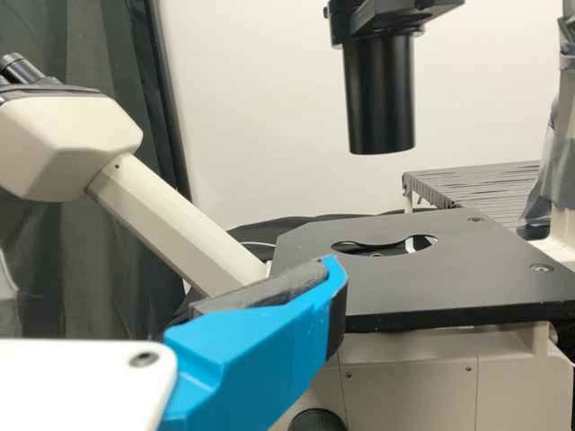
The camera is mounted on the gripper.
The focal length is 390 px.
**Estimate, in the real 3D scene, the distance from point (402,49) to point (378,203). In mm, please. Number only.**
921

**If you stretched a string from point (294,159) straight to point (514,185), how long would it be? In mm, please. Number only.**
654

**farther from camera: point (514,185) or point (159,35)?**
point (159,35)

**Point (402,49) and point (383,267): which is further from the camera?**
point (383,267)

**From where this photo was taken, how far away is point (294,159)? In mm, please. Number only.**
1140

